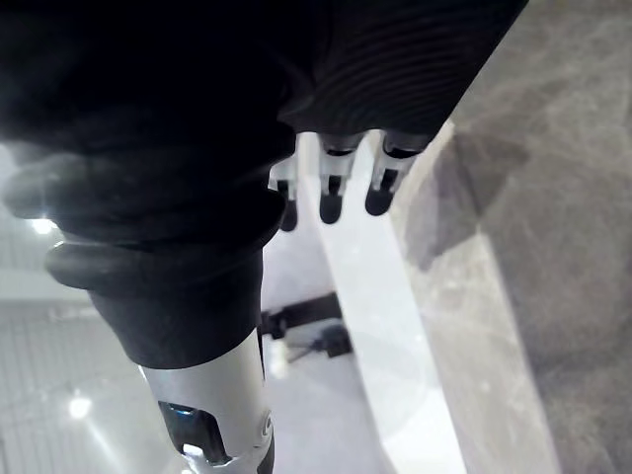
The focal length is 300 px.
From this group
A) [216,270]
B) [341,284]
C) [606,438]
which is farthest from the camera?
[341,284]

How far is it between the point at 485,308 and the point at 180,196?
13.9 centimetres

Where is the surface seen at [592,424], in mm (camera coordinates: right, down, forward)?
(127, 79, 131)

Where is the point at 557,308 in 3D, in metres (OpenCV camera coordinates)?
(0.114, 0.028, 0.136)

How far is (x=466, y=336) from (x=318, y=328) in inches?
17.88

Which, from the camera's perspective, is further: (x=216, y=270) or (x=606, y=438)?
(x=606, y=438)

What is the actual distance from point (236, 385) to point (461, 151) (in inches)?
5.54

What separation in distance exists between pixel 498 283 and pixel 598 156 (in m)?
0.073

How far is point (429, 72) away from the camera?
67 mm

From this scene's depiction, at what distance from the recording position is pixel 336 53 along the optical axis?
0.061 meters

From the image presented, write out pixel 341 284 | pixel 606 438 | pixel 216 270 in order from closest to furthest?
pixel 216 270 < pixel 606 438 < pixel 341 284

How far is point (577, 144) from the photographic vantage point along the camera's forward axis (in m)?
0.136

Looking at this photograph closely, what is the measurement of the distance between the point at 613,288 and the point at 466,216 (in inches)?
2.83

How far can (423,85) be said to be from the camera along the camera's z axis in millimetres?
71

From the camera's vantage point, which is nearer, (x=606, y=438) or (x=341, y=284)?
(x=606, y=438)

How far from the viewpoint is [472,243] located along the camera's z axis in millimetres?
141

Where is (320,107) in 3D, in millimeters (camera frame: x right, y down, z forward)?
(3, -37, 79)

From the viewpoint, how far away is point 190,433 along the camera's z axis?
8.7 cm

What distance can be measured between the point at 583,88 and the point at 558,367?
0.128m

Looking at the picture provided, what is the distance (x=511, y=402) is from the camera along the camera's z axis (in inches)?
5.23

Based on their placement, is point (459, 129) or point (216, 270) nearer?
point (216, 270)

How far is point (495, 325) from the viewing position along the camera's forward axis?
0.136 m

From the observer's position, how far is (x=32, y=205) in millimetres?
50
